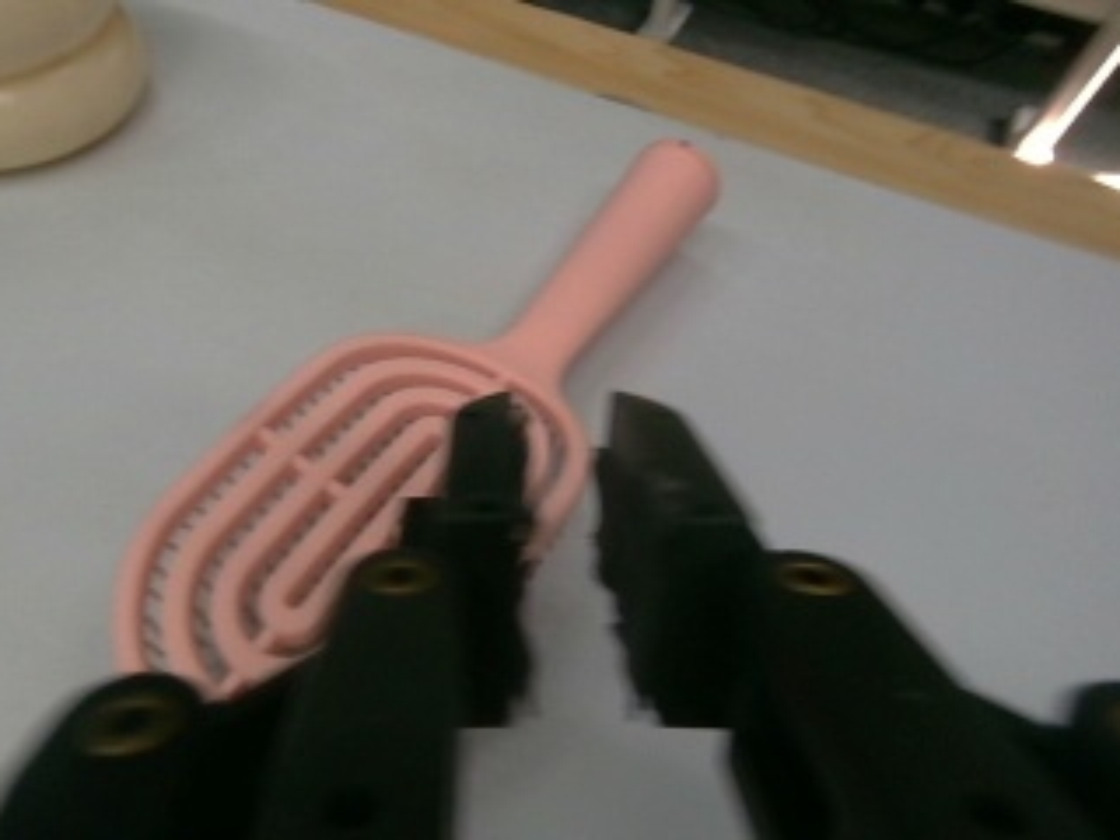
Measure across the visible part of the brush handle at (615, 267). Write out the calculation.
Actual size ≈ 2.3 cm
Endpoints: (578, 238), (638, 286)
Size in pixels = sqrt((638 - 578)^2 + (286 - 238)^2) = 77 px
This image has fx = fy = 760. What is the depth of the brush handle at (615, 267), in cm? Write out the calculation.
Distance = focal length * actual size / size in pixels = 760 * 2.3 / 77 = 22.7 cm
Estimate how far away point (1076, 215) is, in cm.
33.9
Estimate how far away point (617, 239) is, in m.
0.224
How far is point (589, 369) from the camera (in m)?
0.234
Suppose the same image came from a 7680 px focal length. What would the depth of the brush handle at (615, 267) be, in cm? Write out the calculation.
Distance = focal length * actual size / size in pixels = 7680 * 2.3 / 77 = 229.4 cm
